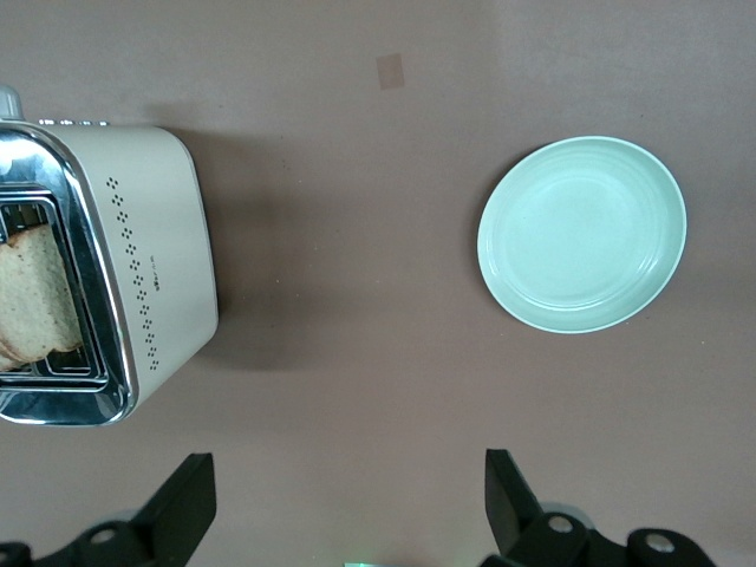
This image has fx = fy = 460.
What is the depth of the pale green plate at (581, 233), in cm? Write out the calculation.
True size ≈ 19.8 cm
Edge pixels: (478, 235), (685, 235)
Size in pixels = 685 − 478 = 207 px
Distance from the camera = focal length × true size / size in pixels = 460 × 19.8 / 207 = 44.0 cm
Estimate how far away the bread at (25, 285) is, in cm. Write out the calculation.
True size ≈ 9.5 cm
Edge pixels: (13, 235), (44, 357)
Size in pixels = √((44 − 13)² + (357 − 235)²) = 126 px
Distance from the camera = focal length × true size / size in pixels = 460 × 9.5 / 126 = 34.7 cm
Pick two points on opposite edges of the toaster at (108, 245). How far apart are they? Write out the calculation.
True size ≈ 25.4 cm
Edge pixels: (108, 124), (108, 423)
Size in pixels = 423 − 124 = 299 px
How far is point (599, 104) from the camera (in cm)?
42.9
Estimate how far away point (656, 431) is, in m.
0.534
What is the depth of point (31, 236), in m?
0.335
